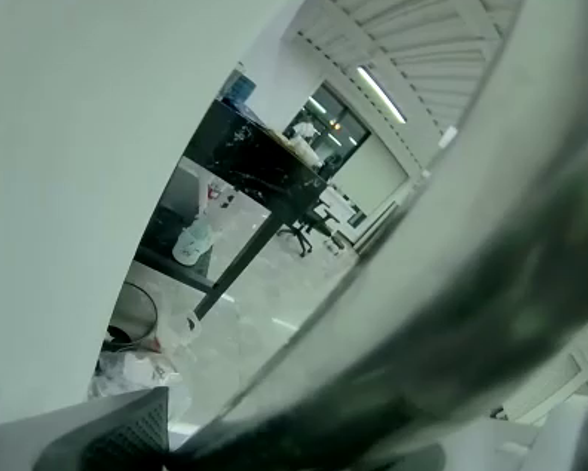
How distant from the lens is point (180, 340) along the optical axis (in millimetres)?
640

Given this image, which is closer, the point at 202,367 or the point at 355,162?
the point at 202,367

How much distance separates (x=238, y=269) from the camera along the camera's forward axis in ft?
2.34

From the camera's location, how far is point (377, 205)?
6.34 m

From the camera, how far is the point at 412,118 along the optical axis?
158.20 inches

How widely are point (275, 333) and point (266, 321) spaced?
3.94 inches

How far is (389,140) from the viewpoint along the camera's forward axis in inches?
214.03

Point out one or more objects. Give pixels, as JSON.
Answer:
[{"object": "mop handle", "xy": [480, 312]}]

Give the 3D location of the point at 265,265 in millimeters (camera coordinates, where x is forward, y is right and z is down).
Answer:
(1988, -256, 263)

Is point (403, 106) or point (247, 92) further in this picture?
point (403, 106)

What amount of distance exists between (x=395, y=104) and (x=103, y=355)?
4.74 meters

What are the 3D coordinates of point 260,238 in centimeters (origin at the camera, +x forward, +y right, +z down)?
(66.9, -9.9, 0.7)

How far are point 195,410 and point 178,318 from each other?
0.39 meters

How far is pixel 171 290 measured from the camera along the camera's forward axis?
1018 millimetres

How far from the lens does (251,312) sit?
135.6cm

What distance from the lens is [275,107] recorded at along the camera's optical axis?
15.744 feet

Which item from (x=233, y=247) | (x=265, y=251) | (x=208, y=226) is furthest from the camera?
(x=265, y=251)

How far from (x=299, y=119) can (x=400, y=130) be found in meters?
2.24
